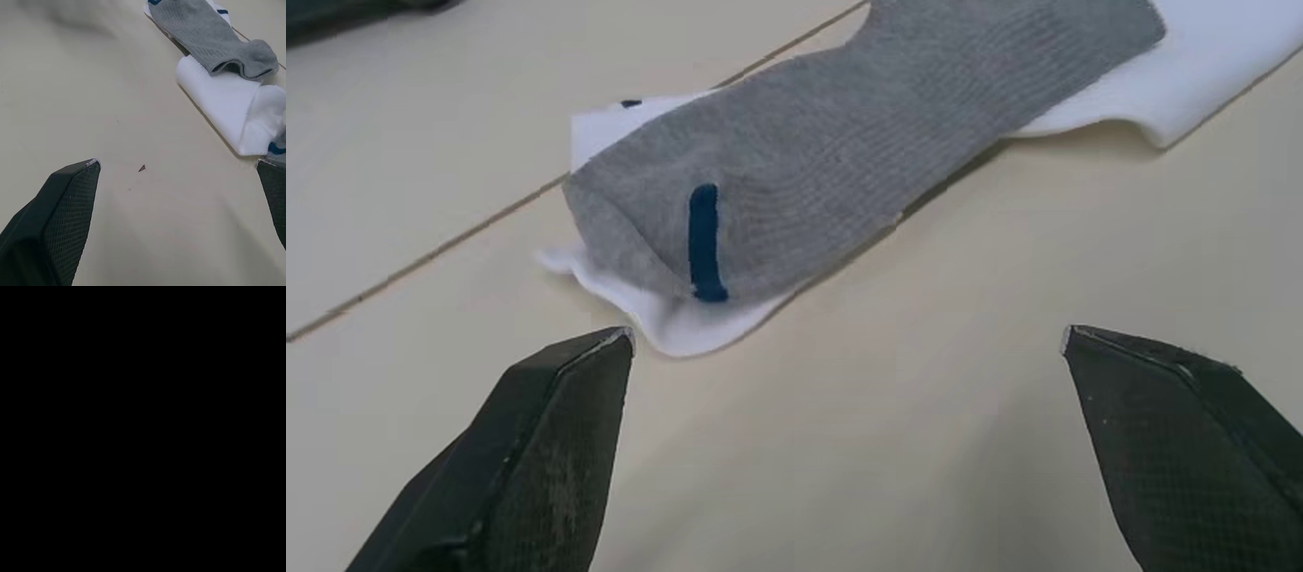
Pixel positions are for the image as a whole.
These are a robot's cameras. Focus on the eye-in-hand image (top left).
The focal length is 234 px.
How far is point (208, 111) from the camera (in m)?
0.202
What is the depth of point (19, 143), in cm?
15.9
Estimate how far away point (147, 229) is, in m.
0.138
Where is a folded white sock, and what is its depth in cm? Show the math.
Location: (231, 110)
Edges: (177, 81), (279, 130)
Size in pixels = √((279 − 177)² + (130 − 81)²) = 113 px
Actual size ≈ 10.2 cm
Distance from the camera = focal length × actual size ÷ size in pixels = 234 × 10.2 ÷ 113 = 21.1 cm
